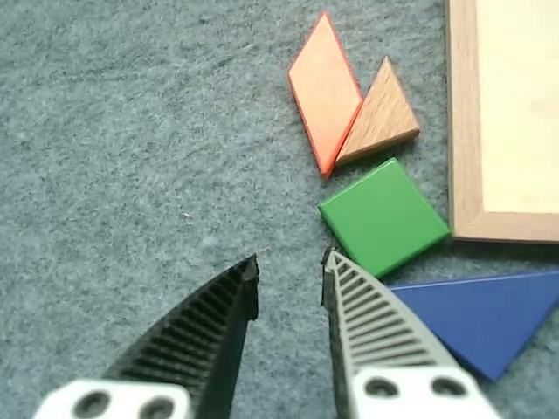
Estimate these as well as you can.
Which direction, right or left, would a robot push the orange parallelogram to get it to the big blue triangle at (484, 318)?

Right.

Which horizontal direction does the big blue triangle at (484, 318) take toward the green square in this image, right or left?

Left.

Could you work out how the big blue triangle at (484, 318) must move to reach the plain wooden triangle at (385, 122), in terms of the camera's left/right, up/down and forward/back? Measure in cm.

2.7 cm to the left / 7.0 cm up / 2.2 cm forward.

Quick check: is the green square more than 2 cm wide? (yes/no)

Yes.

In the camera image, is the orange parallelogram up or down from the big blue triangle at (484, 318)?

Up.

